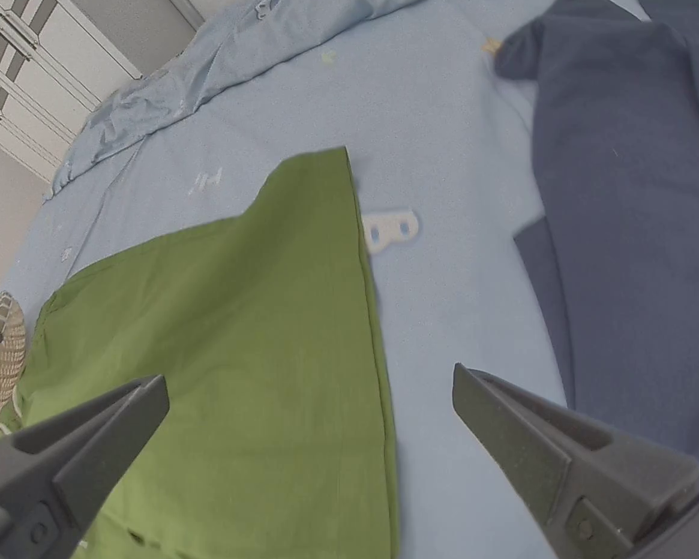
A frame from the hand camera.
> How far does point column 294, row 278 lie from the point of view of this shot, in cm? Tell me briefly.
Point column 294, row 278 has a depth from the camera of 20.5 cm.
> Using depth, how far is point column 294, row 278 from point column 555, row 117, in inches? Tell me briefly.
Measured in 3D, the distance from point column 294, row 278 to point column 555, row 117 is 7.8 in.
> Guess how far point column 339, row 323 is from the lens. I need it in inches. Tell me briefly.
The distance between the lens and point column 339, row 323 is 7.1 in.
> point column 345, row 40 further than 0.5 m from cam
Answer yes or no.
no
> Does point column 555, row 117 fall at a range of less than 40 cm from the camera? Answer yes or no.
yes
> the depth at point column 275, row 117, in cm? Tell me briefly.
Relative to the camera, point column 275, row 117 sits at a depth of 31.4 cm.
